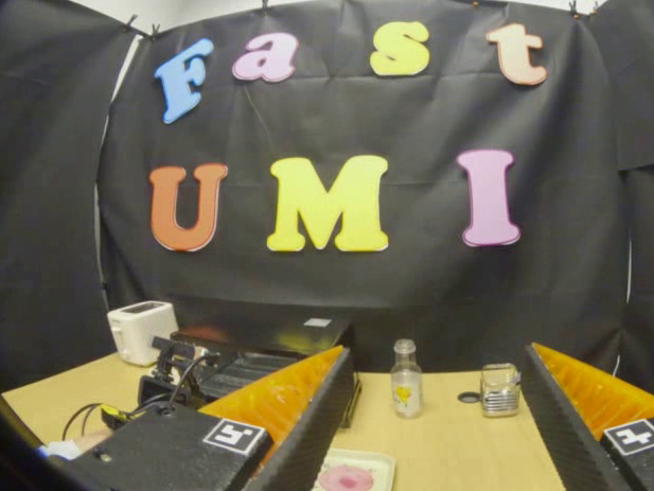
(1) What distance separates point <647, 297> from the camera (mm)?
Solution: 591 mm
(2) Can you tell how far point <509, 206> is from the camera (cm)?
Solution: 82.3 cm
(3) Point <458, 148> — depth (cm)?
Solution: 86.9 cm
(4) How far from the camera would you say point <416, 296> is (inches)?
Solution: 35.4 in
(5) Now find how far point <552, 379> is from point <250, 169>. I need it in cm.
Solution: 102.8 cm
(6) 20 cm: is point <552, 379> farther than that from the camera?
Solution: no
